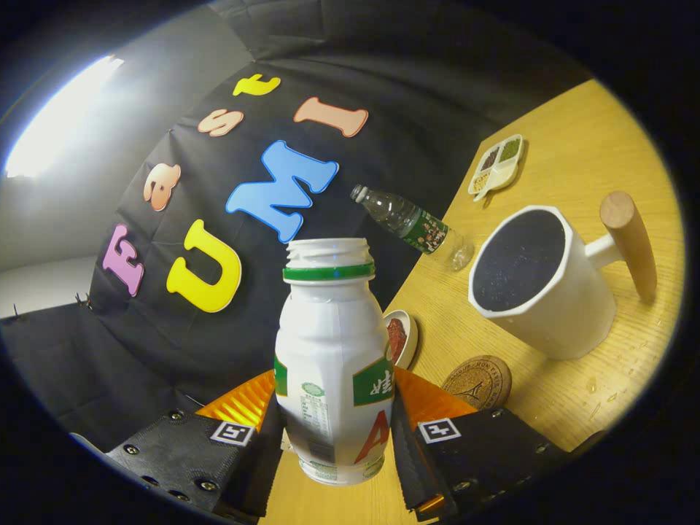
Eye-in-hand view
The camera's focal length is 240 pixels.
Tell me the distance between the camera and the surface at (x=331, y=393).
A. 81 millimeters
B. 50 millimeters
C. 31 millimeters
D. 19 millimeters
A
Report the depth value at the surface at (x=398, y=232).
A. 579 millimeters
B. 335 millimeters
B
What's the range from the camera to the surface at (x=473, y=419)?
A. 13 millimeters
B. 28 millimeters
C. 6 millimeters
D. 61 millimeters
D
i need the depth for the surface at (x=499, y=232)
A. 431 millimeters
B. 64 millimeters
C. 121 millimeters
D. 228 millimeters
C
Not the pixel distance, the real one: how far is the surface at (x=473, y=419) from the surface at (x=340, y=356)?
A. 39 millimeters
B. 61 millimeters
B
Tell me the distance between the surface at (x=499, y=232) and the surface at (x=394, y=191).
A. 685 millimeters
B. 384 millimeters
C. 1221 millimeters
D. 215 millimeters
A
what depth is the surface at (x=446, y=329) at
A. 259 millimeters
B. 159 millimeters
A
